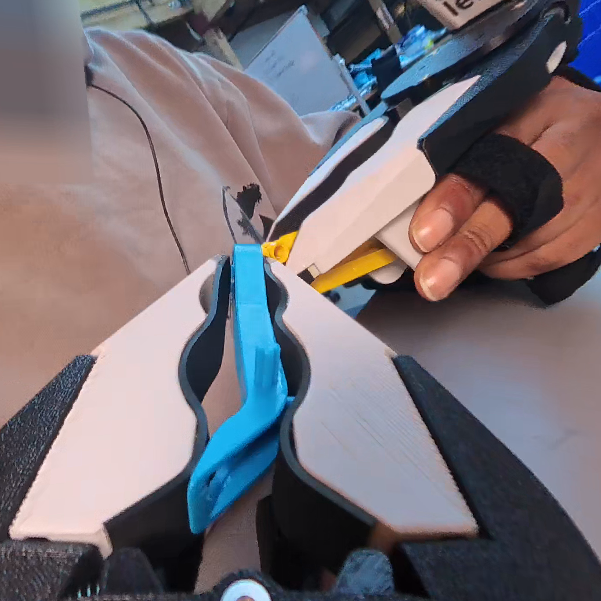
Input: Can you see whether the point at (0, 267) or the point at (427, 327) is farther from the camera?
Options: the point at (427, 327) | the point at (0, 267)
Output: the point at (427, 327)
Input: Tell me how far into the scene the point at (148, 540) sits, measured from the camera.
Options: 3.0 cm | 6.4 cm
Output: 6.4 cm
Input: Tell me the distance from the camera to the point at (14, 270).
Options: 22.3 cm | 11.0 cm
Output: 22.3 cm
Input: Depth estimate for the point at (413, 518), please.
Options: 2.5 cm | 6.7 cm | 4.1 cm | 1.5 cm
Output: 6.7 cm
